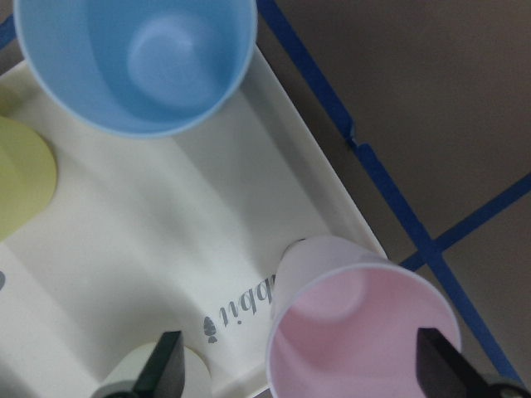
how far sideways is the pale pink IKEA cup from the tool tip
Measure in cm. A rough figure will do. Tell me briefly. Estimate: 4 cm to the right.
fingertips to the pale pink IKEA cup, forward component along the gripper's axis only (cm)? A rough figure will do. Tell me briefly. 7 cm.
